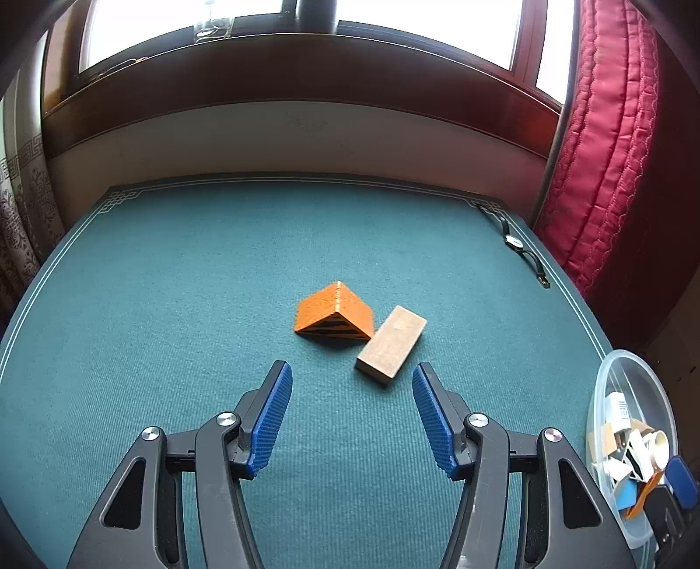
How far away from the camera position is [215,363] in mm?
163

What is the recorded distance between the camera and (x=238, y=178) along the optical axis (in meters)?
0.355

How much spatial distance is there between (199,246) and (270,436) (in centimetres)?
22.9

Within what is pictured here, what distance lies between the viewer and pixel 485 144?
0.378 m

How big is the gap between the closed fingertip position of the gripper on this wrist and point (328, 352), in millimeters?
56

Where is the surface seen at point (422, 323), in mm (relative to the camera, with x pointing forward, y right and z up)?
(195, 54, -20)

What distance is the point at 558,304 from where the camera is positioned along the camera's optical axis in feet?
0.848

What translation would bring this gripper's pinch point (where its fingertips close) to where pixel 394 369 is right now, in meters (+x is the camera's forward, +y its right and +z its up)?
(0.035, 0.029, -0.012)

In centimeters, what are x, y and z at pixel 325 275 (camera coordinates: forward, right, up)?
(23.7, -2.2, 1.8)

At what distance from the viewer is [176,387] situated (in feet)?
0.475

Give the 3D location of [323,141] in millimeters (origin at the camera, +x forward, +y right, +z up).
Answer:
(361, -41, 236)

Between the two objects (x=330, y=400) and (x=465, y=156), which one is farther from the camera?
(x=465, y=156)

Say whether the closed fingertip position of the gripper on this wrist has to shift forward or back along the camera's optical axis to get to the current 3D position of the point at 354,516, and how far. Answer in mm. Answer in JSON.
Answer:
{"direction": "back", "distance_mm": 20}

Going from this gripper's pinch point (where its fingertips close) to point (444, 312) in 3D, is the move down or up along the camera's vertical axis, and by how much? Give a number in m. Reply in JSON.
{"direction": "up", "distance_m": 0.021}

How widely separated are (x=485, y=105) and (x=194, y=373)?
52.4cm

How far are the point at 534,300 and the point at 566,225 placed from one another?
0.189 m

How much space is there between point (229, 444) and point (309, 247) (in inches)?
8.52

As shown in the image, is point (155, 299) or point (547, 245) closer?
point (155, 299)

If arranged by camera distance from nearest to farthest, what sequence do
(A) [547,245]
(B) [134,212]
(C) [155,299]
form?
1. (C) [155,299]
2. (B) [134,212]
3. (A) [547,245]

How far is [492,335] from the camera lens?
21.3 cm

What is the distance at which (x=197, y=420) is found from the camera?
0.440 feet

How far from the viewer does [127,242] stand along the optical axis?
234 mm

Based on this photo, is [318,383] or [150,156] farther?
[150,156]

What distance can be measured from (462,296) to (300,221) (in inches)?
7.46

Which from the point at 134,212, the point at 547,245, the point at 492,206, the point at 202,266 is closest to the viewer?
the point at 202,266

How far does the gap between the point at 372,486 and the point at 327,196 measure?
0.326m

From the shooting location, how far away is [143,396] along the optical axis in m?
0.133
